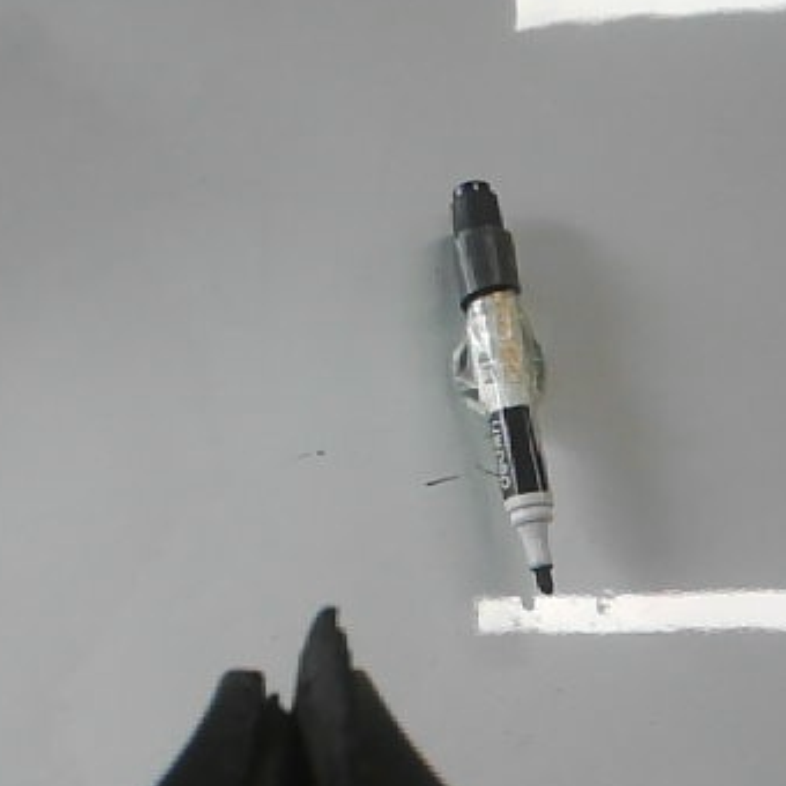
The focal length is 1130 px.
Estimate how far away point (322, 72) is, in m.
0.408
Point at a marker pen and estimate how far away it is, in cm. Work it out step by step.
Position in the image: (505, 384)
Endpoints: (458, 391), (541, 386)
Size in pixels = sqrt((541 - 458)^2 + (391 - 386)^2) = 83 px
Real size: about 2.8 cm
Depth = focal length * real size / size in pixels = 1130 * 2.8 / 83 = 38.1 cm
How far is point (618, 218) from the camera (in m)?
0.388
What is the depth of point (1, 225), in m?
0.407
